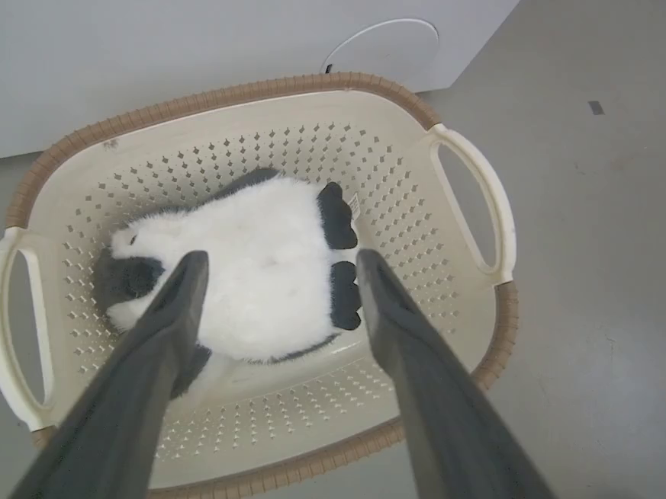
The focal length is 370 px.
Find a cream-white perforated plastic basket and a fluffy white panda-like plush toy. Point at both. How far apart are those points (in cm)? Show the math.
Cream-white perforated plastic basket: at (231, 94), depth ≈ 26.9 cm
Fluffy white panda-like plush toy: at (262, 280), depth ≈ 25.7 cm
Difference in the image plane ≈ 13.5 cm
Depth difference = 26.9 - 25.7 = 1.2 cm
Total distance = √(difference in the image plane² + depth difference²) = √(13.5² + 1.2²) = 13.6 cm
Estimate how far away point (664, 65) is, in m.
0.510
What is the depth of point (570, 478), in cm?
35.1
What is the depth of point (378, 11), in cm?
28.7
